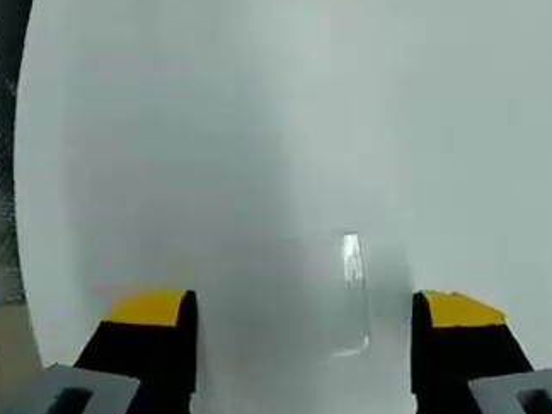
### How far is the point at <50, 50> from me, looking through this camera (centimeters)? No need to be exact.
about 14 cm

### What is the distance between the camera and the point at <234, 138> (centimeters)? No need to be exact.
about 14 cm

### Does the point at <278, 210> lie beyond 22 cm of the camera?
nope

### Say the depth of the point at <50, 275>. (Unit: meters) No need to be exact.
about 0.13 m

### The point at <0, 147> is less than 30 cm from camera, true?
yep

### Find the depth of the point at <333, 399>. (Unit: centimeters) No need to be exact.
about 13 cm

